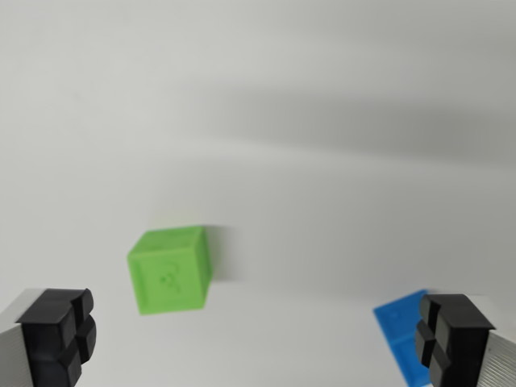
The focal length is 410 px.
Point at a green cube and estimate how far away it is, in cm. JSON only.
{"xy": [169, 260], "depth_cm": 32.6}
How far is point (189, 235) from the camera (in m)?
0.351
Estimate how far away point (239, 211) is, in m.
0.367
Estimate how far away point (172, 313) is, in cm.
39.7
